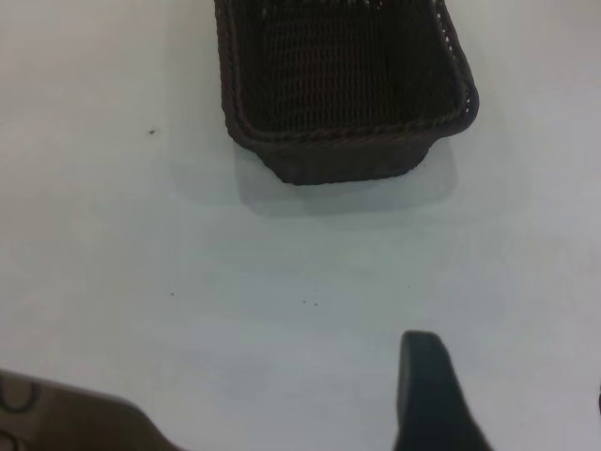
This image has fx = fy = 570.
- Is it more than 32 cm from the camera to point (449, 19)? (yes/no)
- Yes
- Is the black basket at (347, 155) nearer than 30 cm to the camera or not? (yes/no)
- No
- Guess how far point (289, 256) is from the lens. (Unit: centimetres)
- Point (289, 256) lies at roughly 49 cm from the camera.
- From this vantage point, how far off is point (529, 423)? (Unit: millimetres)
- Point (529, 423) appears at a camera distance of 422 mm.
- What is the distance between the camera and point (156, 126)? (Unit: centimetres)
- Point (156, 126) sits 56 cm from the camera.
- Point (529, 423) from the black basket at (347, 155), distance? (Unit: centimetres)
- Straight-line distance, point (529, 423) to the black basket at (347, 155): 24 cm.
